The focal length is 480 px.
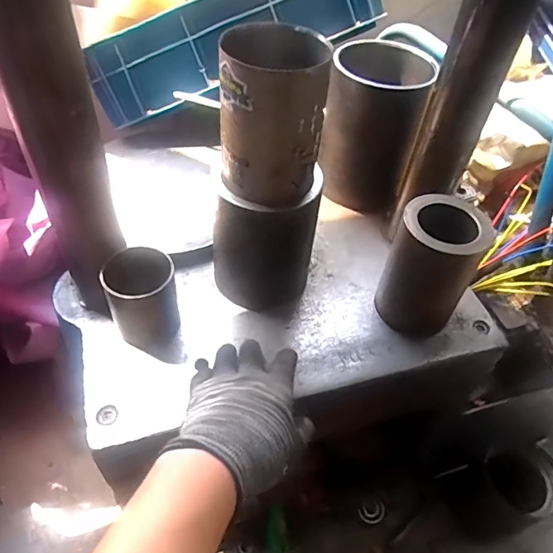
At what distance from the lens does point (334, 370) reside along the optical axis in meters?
0.507

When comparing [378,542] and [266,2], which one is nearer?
[266,2]

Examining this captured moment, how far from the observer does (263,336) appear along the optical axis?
0.534 meters

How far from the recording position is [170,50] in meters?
0.669

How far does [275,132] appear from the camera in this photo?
0.406m

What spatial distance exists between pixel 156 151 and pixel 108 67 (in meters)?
0.126

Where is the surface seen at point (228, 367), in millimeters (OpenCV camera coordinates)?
(-46, 87, 453)

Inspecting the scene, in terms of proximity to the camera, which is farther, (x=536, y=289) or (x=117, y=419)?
(x=536, y=289)

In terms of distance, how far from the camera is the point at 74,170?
42.3 cm

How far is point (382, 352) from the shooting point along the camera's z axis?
20.75 inches

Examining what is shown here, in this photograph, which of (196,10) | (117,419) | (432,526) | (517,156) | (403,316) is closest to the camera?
(117,419)

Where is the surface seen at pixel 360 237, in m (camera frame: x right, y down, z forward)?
(0.115, -0.054, 0.653)

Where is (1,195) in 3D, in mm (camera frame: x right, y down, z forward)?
(-466, -137, 807)

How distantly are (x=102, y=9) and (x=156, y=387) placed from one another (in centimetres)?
60.8

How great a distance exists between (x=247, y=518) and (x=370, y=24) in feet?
2.593

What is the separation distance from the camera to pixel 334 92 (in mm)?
606

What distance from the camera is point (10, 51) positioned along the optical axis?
33.7 centimetres

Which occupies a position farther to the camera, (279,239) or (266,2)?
(266,2)

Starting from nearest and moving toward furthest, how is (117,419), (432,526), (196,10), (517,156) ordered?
1. (117,419)
2. (196,10)
3. (517,156)
4. (432,526)

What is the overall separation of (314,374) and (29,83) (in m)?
0.367

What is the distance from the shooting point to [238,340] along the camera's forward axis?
20.74 inches

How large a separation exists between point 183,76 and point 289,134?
1.156 ft

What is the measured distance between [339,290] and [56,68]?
0.375 meters
